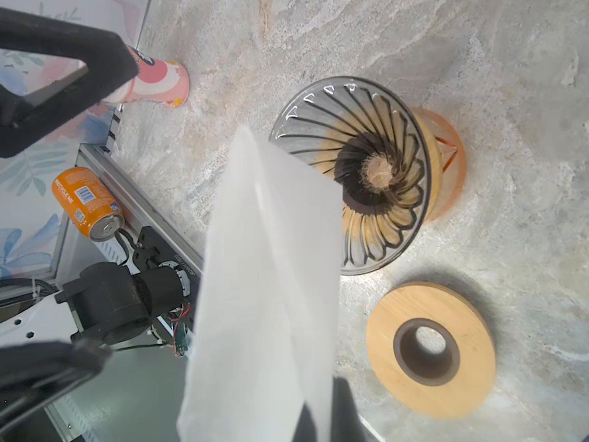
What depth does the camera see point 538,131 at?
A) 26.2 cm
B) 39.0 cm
A
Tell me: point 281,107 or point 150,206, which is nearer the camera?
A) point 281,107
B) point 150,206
A
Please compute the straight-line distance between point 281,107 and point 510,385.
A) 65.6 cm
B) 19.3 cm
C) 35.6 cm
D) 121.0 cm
C
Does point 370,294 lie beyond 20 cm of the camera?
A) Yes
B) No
A
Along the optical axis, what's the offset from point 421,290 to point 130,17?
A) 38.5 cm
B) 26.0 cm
B
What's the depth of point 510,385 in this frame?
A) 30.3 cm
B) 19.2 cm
A
